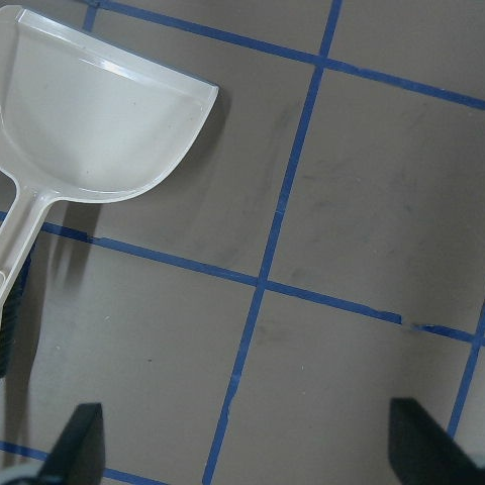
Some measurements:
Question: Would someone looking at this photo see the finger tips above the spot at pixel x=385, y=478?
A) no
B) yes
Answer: B

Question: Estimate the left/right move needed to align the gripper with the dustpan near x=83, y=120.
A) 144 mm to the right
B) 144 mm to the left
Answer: B

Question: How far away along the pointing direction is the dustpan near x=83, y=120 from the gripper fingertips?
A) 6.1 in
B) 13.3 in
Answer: B

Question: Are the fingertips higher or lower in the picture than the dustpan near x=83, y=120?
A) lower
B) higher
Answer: A

